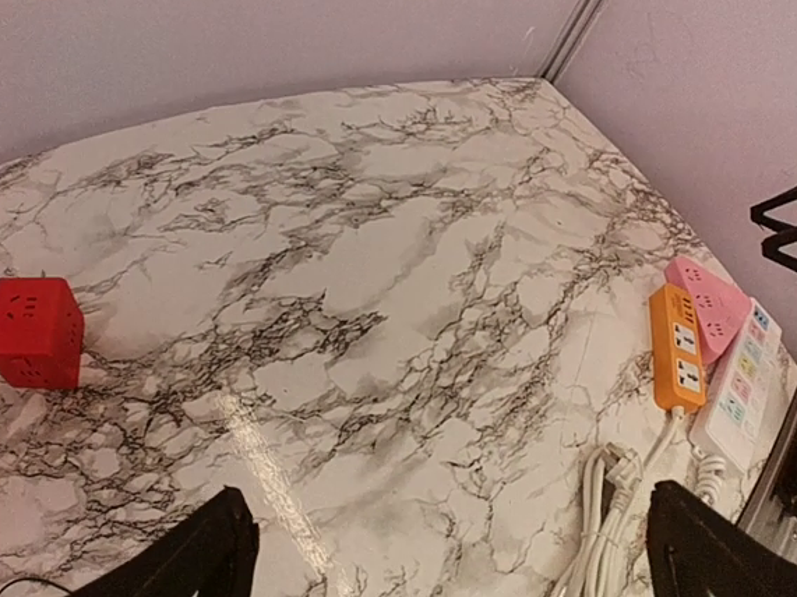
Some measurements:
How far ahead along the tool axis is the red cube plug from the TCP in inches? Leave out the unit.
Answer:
5.3
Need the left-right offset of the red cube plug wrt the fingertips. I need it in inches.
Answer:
left 10.7
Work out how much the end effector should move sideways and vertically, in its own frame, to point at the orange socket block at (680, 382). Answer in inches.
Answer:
right 9.6, down 7.9
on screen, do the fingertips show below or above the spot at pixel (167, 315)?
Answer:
below
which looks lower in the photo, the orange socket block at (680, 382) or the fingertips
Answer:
the fingertips
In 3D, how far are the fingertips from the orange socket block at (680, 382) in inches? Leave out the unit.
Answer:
16.9
